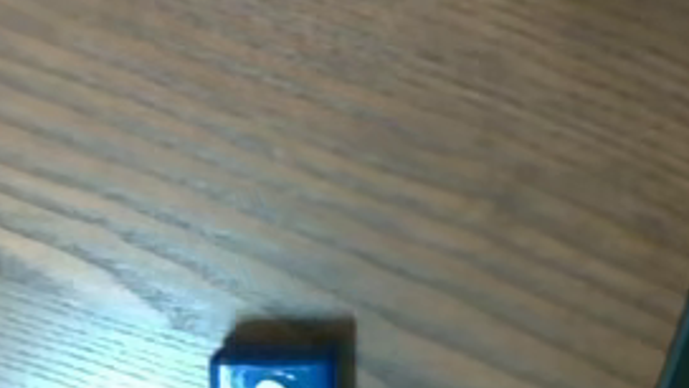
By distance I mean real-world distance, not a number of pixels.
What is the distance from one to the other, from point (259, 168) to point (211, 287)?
43mm

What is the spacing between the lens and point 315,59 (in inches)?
10.64

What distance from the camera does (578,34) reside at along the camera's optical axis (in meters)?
0.266

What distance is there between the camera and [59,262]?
27.8 centimetres

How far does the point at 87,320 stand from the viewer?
0.916ft

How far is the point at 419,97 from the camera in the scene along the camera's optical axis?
0.270 meters

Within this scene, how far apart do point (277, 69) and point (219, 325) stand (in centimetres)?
8.7

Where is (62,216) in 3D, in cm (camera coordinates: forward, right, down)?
(27.7, -9.2, 0.8)

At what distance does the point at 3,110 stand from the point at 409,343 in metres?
0.152

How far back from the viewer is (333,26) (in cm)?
26.9

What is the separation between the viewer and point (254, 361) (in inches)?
10.10

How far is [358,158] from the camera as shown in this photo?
27.2cm

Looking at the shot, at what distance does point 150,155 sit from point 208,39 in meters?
0.042

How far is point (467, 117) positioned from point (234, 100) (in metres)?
0.076

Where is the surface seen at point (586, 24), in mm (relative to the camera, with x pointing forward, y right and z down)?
(266, 78, -55)

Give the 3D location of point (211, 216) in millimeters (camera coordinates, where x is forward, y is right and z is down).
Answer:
(275, -43, 8)

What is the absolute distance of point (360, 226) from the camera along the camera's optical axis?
273 mm

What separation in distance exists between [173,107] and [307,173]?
4.8 cm
